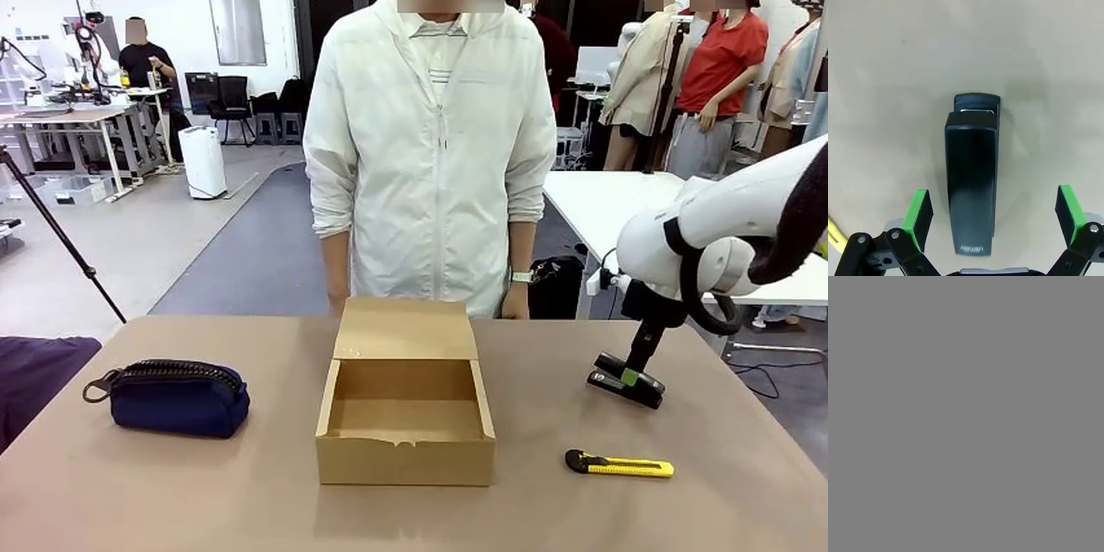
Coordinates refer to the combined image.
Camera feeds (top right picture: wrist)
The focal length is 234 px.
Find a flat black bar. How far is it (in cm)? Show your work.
Location: (971, 179)
Opposite edges: (946, 172), (996, 175)
Apparent span = sqrt((996 - 946)^2 + (175 - 172)^2) = 50 px
Real span ≈ 2.7 cm
Depth = focal length * real span / apparent span = 234 * 2.7 / 50 = 12.6 cm
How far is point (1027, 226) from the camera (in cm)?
18.9
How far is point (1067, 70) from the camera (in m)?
0.159
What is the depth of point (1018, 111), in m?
0.167
